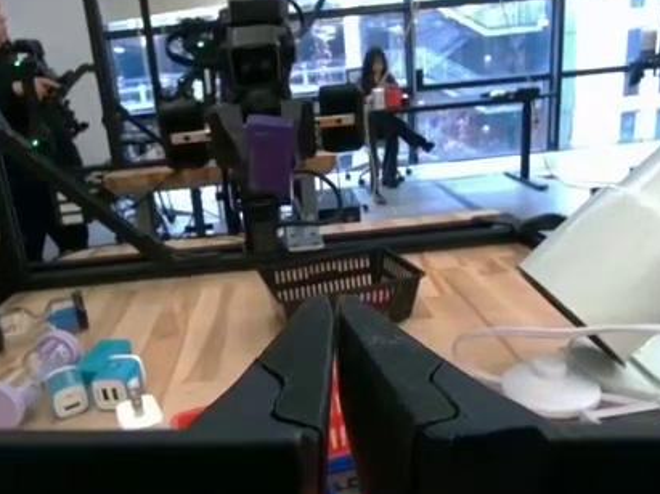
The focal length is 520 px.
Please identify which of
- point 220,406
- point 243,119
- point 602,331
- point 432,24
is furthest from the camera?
point 432,24

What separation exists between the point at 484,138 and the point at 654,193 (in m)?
4.273

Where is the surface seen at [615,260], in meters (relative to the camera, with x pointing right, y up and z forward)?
(0.202, -0.009, 0.386)

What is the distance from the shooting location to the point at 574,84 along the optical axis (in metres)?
4.398

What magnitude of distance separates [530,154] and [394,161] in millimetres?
1238

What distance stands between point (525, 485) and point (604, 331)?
379 mm

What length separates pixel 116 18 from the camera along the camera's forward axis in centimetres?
337.3

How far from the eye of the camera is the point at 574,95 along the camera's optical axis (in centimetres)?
442.5

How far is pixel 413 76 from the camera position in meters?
4.289

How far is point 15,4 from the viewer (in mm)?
2879

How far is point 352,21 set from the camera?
4139 millimetres

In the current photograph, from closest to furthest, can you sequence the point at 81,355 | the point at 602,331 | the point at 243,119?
the point at 602,331 < the point at 243,119 < the point at 81,355

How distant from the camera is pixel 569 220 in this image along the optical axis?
438 mm

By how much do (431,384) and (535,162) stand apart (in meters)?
4.709

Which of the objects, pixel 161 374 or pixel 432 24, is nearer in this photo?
pixel 161 374

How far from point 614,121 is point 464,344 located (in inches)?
184.63

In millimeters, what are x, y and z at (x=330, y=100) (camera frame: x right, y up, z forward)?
(-1, 136, 483)

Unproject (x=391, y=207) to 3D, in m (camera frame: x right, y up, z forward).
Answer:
(0.411, 0.272, 3.640)

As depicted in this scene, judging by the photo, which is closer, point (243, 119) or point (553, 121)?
point (243, 119)

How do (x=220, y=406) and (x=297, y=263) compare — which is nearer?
(x=220, y=406)

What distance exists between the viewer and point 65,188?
0.681 meters

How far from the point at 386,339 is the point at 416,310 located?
1.661 ft

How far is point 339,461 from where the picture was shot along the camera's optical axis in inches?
12.78
